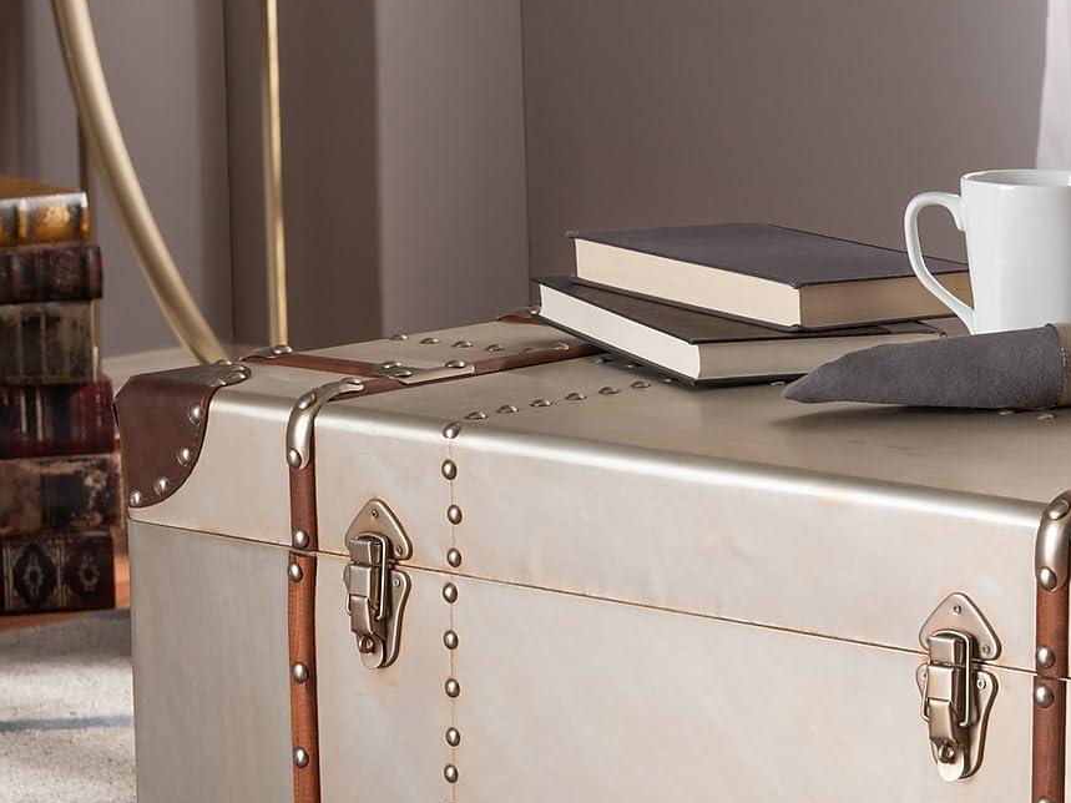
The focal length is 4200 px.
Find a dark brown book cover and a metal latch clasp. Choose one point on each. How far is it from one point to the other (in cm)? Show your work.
Dark brown book cover: pixel (767, 251), depth ≈ 240.7 cm
Metal latch clasp: pixel (956, 685), depth ≈ 199.9 cm
Gap in the image plane ≈ 26.3 cm
Depth gap = 240.7 − 199.9 = 40.8 cm
Total distance = √(gap in the image plane² + depth gap²) = √(26.3² + 40.8²) = 48.5 cm
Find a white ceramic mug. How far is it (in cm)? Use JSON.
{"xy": [1027, 245], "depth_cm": 224.1}
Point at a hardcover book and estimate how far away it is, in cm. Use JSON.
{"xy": [710, 334], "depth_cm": 226.1}
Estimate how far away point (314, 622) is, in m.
2.234
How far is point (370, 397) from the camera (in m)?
2.238
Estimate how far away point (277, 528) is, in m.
2.241
